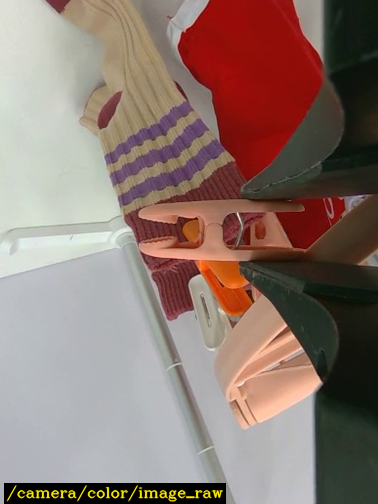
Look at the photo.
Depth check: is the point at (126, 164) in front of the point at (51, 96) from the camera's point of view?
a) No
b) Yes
b) Yes
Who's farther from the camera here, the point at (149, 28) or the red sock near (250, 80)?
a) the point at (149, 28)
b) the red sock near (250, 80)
a) the point at (149, 28)
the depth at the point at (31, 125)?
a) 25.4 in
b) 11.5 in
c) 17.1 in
c) 17.1 in
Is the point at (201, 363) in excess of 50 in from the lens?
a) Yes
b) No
b) No
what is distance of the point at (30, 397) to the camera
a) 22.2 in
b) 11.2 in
a) 22.2 in
